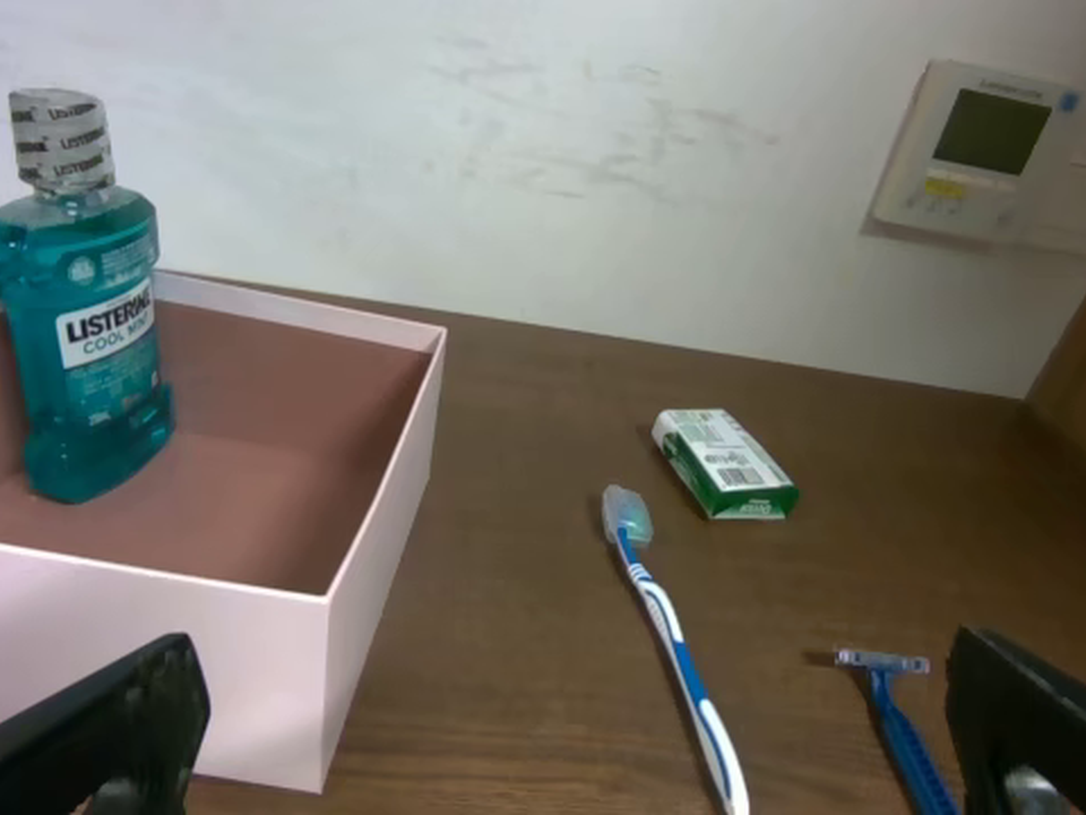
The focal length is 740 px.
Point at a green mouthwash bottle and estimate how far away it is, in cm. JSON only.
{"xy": [69, 238], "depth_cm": 28.5}
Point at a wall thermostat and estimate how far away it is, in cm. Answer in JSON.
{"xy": [983, 136], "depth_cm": 57.9}
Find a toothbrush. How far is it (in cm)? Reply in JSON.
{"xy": [625, 512], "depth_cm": 39.6}
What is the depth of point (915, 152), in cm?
58.1
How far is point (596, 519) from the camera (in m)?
0.41
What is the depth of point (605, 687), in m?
0.31
